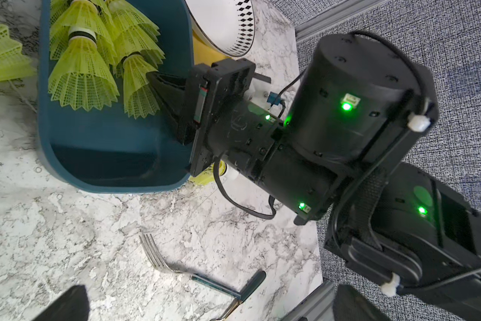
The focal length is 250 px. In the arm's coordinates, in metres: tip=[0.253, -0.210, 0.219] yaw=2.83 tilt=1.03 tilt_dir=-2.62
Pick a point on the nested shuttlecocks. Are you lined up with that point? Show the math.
Nested shuttlecocks: pixel (84, 79)
Where the gripper would land if lowered straight down: (36, 248)
Gap right in the image: about 0.006 m
Gap up in the image: about 0.142 m
Image right, in the arm's axes = (cos(yaw), sin(yaw)) = (cos(2.83), sin(2.83)) = (-0.952, 0.307)
Image up, in the arm's axes = (-sin(yaw), cos(yaw)) = (-0.307, -0.952)
Move = gap right * image right + gap up * image up = 0.006 * (-0.952, 0.307) + 0.142 * (-0.307, -0.952) = (-0.049, -0.133) m
Goal = tip + move = (0.253, -0.210) + (-0.049, -0.133) = (0.204, -0.343) m
Length of the move = sqrt((-0.049)^2 + (-0.133)^2) = 0.142 m
Lined up (within 0.02 m)? 0.142 >= 0.02, so no
